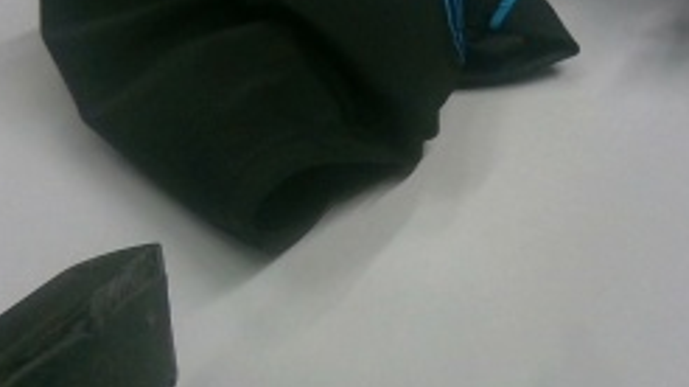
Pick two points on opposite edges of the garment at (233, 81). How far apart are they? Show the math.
Physical span ≈ 20.2 cm
Endpoints: (65, 81), (519, 81)
Span in the image = 519 - 65 = 454 px
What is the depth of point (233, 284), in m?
0.200
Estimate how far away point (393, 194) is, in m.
0.238
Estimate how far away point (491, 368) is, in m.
0.186
